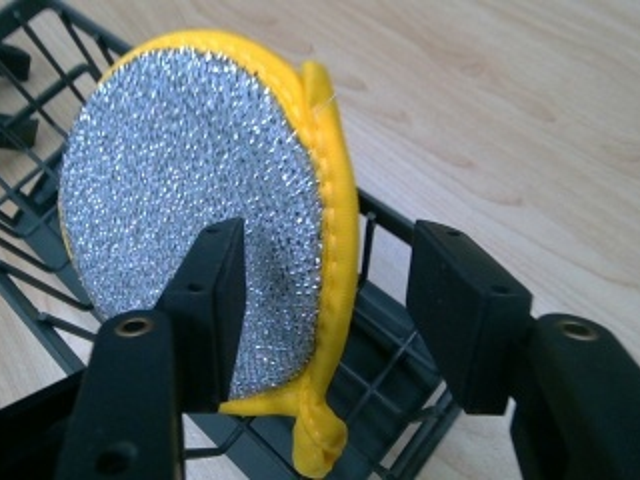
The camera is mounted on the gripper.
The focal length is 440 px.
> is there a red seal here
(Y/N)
N
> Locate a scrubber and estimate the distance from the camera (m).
(191,189), 0.123 meters
